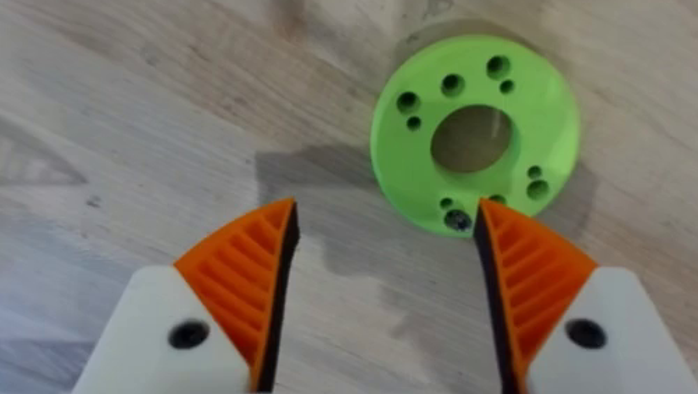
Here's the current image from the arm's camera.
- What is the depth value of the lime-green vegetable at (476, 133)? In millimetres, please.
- 235 mm.
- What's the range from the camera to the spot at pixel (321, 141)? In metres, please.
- 0.242 m.
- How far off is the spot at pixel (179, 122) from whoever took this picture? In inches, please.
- 9.5 in.
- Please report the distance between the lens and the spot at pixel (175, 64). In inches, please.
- 9.1 in.
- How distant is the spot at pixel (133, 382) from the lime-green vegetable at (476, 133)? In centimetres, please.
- 17.1 cm.
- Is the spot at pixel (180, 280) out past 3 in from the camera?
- Yes.
